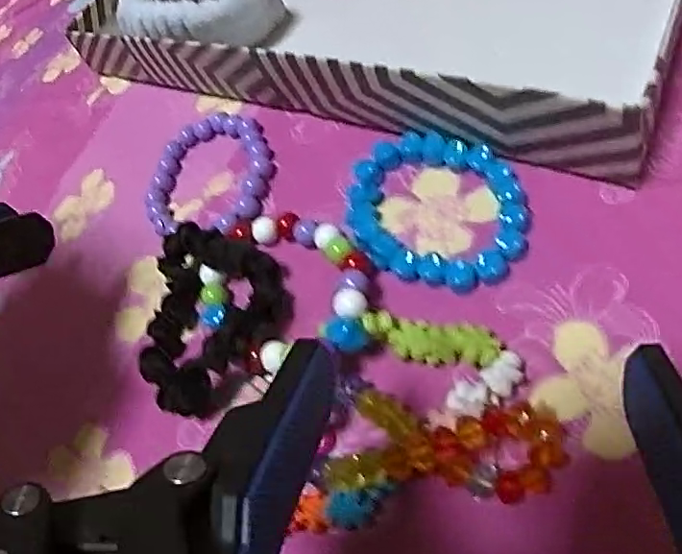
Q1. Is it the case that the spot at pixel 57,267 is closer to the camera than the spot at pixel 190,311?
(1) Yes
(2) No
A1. (2) No

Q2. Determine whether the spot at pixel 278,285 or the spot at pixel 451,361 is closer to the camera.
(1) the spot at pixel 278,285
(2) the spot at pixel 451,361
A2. (2) the spot at pixel 451,361

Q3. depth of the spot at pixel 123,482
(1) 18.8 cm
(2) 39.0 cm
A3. (1) 18.8 cm

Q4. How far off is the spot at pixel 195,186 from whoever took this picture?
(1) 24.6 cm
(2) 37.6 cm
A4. (1) 24.6 cm

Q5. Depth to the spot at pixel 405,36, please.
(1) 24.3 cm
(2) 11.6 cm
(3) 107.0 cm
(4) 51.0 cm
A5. (1) 24.3 cm

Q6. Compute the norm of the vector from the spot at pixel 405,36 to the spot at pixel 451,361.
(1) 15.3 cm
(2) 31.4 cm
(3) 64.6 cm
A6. (1) 15.3 cm

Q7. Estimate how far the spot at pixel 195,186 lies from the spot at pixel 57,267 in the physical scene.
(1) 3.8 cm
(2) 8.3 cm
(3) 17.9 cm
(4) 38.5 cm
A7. (2) 8.3 cm

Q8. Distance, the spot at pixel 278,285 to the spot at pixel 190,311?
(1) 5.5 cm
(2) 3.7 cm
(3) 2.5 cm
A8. (2) 3.7 cm

